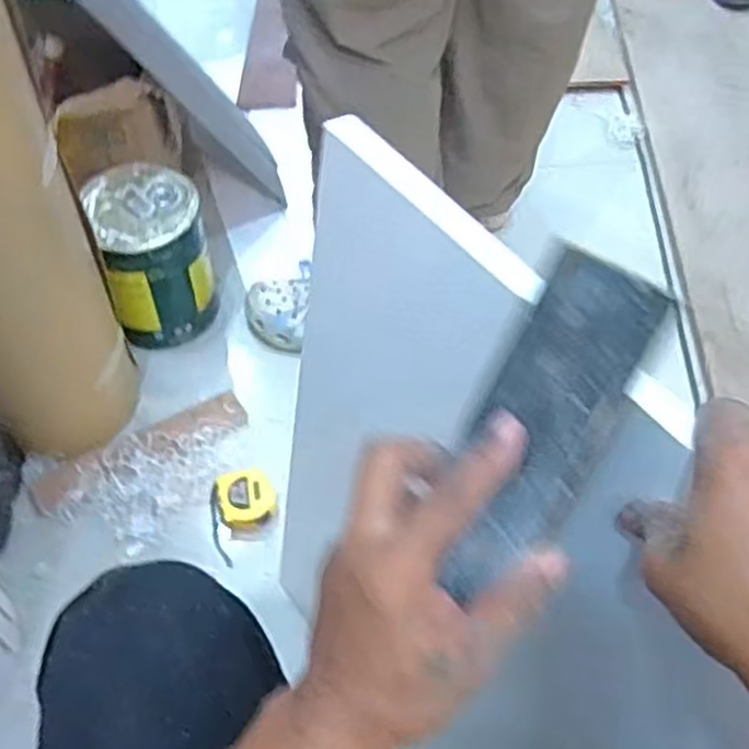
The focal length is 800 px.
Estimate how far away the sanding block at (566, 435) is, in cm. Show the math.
Edges: (623, 268), (456, 602)
True size ≈ 17.0 cm
Size in pixels = √((623 - 456)² + (602 - 268)²) = 373 px
Depth = focal length × true size / size in pixels = 800 × 17.0 / 373 = 36.5 cm
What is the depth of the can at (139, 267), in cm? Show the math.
Edges: (123, 163), (180, 344)
True size ≈ 26.5 cm
Size in pixels = √((180 - 123)² + (344 - 163)²) = 190 px
Depth = focal length × true size / size in pixels = 800 × 26.5 / 190 = 111.6 cm
